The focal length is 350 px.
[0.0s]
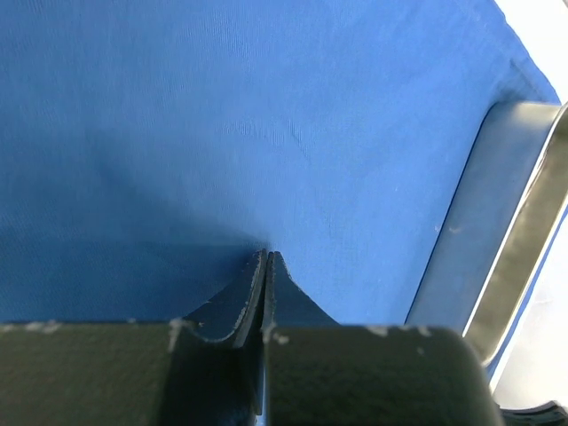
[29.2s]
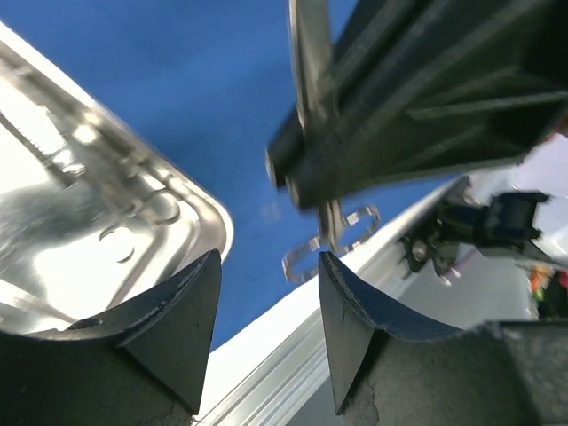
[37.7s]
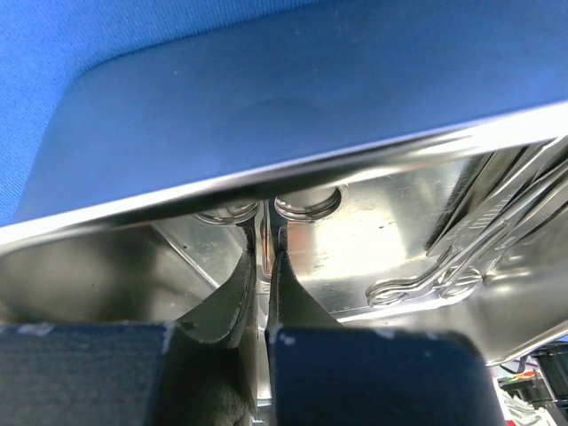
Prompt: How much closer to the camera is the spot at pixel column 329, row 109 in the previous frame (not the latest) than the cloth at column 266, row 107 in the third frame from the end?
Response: 38 millimeters

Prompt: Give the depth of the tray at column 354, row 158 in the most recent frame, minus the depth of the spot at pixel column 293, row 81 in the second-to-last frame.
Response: -282 millimeters

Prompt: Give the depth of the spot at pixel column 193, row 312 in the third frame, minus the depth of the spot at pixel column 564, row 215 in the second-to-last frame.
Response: -327 millimeters

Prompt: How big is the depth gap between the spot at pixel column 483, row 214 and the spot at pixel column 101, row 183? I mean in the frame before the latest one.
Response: 229 millimeters

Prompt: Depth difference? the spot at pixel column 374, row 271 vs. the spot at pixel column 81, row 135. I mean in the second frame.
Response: 222 millimeters

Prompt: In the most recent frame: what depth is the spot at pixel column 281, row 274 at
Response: 112 millimeters

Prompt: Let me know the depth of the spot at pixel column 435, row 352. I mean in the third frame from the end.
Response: 31 millimeters

